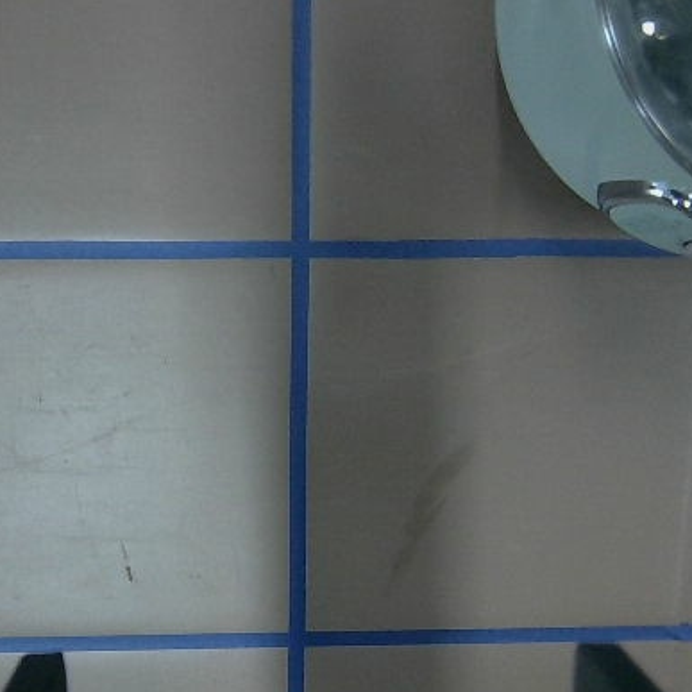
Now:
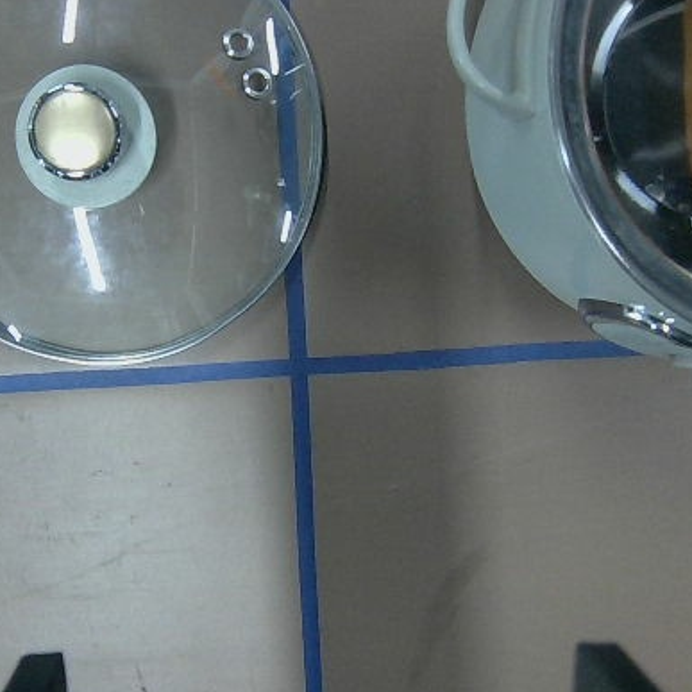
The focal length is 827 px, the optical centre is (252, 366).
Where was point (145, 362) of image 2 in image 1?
[147, 235]
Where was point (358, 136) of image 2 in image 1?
[373, 17]
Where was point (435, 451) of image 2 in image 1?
[430, 342]
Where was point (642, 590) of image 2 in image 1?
[625, 493]
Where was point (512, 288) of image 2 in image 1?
[516, 181]
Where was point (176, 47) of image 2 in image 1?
out of view
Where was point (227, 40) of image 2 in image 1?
out of view
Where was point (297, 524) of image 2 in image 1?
[290, 409]
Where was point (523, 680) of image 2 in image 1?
[503, 577]
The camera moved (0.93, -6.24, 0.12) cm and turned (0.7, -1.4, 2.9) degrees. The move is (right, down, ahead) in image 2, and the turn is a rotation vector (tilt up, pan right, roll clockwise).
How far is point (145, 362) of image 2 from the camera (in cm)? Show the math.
In image 1: (147, 235)
Lens distortion: small
With the camera's turn undone = (147, 235) rotated by (-0.7, 1.4, -2.9) degrees = (161, 251)
Parallax in y = 251 - 362 = -111 px
Pixels from centre = 251 - 366 = -115 px
Depth = (focal length × move down - pixels from centre × move ahead) / parallax = (827 × (-6.24) - (-115) × 0.12) / (-111) = (-5160.48 - (-13.8)) / (-111) = -5146.68 / (-111) = 46.4 cm
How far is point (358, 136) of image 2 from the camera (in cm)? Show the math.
In image 1: (373, 17)
Lens distortion: small
With the camera's turn undone = (373, 17) rotated by (-0.7, 1.4, -2.9) degrees = (375, 21)
Parallax in y = 21 - 136 = -115 px
Pixels from centre = 21 - 366 = -345 px
Depth = (focal length × move down - pixels from centre × move ahead) / parallax = (827 × (-6.24) - (-345) × 0.12) / (-115) = (-5160.48 - (-41.4)) / (-115) = -5119.08 / (-115) = 44.5 cm
